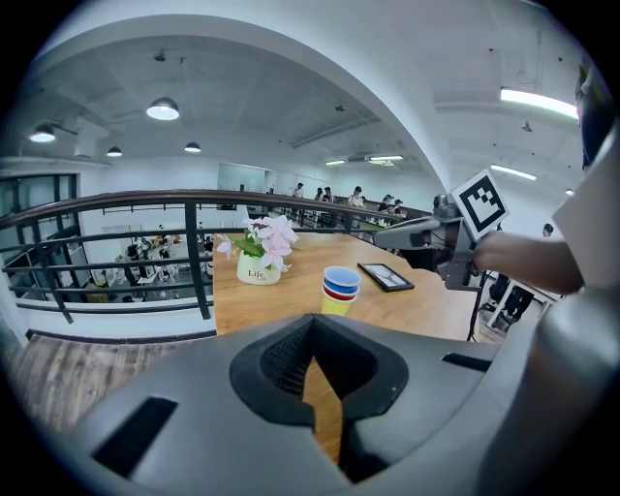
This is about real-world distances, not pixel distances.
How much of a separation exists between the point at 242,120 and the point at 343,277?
5.735 metres

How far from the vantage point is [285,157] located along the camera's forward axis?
5502 millimetres

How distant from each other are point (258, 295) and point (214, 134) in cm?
603.8

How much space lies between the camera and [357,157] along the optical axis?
5.173 metres

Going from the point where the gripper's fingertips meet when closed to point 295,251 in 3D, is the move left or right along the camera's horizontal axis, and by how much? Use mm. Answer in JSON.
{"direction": "left", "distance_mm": 77}

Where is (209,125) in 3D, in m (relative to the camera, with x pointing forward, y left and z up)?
(3.386, 3.312, 3.946)

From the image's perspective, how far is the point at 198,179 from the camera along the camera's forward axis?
14.284 ft

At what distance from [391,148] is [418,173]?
141.8 centimetres

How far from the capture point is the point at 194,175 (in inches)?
165.92

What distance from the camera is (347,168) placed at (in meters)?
5.939

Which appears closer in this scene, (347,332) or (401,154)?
(347,332)

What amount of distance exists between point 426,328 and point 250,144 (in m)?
6.433

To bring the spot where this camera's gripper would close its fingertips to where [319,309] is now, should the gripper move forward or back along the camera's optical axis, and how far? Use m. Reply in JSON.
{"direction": "forward", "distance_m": 0.223}

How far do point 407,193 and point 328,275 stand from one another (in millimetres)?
6163

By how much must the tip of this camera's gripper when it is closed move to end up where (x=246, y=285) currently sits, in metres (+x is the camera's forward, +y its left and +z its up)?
(0.255, 0.180, -0.053)

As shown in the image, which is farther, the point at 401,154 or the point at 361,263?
the point at 401,154

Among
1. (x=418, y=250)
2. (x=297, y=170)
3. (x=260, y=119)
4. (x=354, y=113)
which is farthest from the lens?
(x=297, y=170)

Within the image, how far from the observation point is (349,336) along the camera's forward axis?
0.072m

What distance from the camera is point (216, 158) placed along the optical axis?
4381 mm

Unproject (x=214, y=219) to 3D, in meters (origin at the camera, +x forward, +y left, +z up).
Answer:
(4.718, 3.507, 0.960)

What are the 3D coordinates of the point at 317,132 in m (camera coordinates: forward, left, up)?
(4.320, -0.217, 3.945)

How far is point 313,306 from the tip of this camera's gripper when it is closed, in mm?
249

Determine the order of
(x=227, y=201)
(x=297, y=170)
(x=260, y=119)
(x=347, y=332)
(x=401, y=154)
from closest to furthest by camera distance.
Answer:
(x=347, y=332) → (x=227, y=201) → (x=260, y=119) → (x=401, y=154) → (x=297, y=170)

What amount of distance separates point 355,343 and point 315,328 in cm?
3.8

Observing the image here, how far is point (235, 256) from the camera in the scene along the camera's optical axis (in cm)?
50.0

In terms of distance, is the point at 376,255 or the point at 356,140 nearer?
the point at 376,255

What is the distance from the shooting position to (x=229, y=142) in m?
4.195
